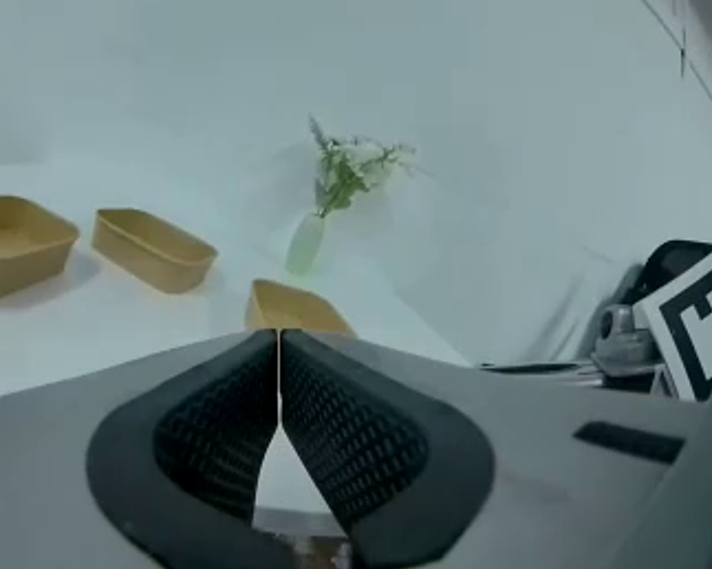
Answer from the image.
> The point at 510,3 — depth?
73.8 centimetres
> Quick one: the point at 179,402 or the point at 31,54, which is farther out from the camera?
the point at 31,54
> For this image, determine the depth of the point at 367,413.
8.0 centimetres
> Which one's nearer, the point at 14,142 or the point at 27,307?
the point at 27,307
> From this vantage point, how far off is the point at 20,29?
35.7 centimetres
> How far apart are the point at 27,307 and the point at 20,29 in real space, point to point?
76.5 centimetres
> Give the 3D distance separating the point at 14,142 and the point at 179,402.
89.2 centimetres
